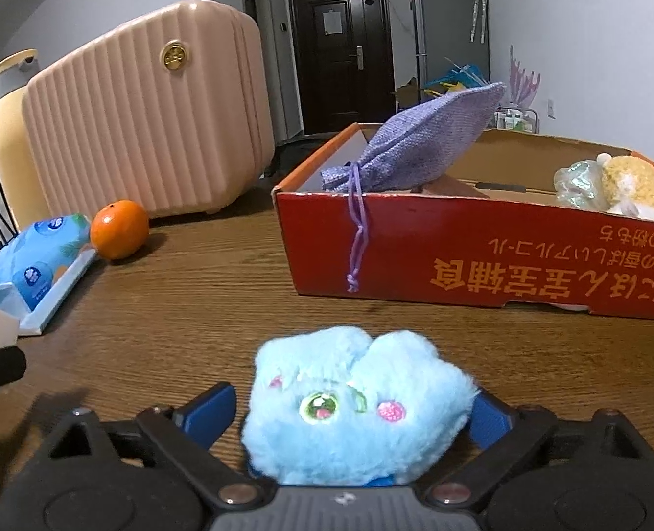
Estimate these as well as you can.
**Question:** In three-dimensional space, how far apart are point <532, 247> and point <252, 142>? A rough figure will do.
**Answer:** 30 cm

**Question:** What is the depth value of point <532, 247>? A rough figure will do.
**Answer:** 17 cm

**Question:** Compute the depth of point <401, 63> in camera coordinates. A rough figure will do.
**Answer:** 393 cm

